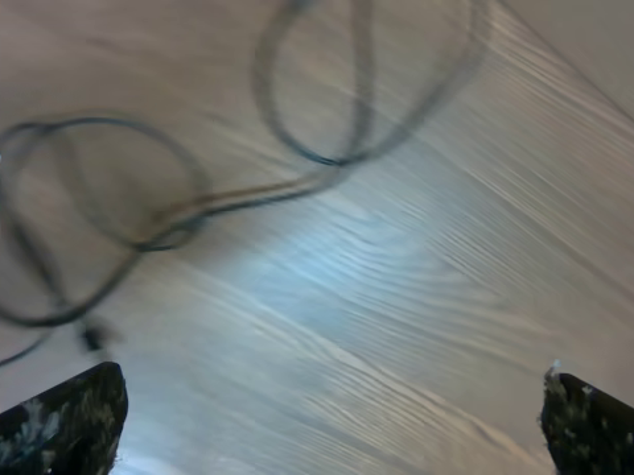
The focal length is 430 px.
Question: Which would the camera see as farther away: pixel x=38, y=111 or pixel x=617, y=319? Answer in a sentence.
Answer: Pixel x=617, y=319 is further.

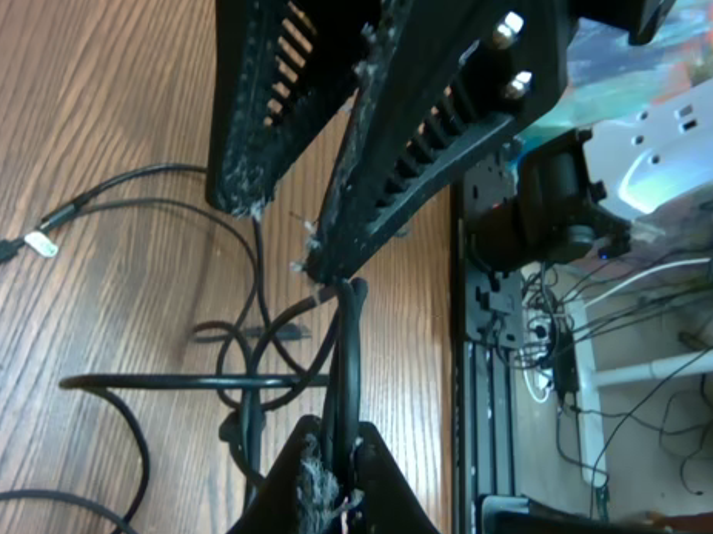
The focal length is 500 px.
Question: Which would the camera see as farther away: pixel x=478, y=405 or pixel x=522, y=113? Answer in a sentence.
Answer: Pixel x=478, y=405 is further.

